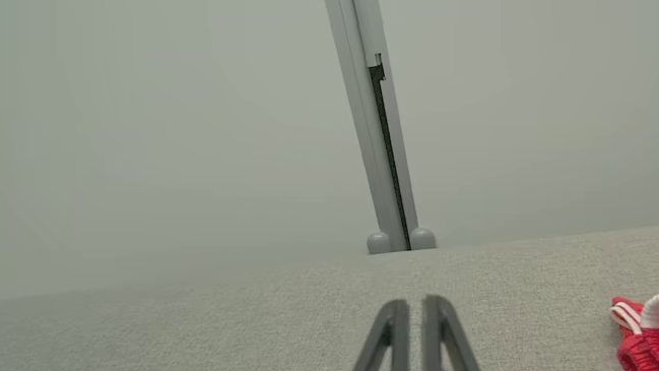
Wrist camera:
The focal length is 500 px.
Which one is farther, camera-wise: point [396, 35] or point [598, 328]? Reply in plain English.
Point [396, 35] is further away.
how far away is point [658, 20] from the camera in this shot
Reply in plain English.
Depth: 0.571 metres.
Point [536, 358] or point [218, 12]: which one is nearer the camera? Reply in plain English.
Point [536, 358] is closer.
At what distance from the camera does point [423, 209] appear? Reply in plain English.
About 0.746 metres from the camera.
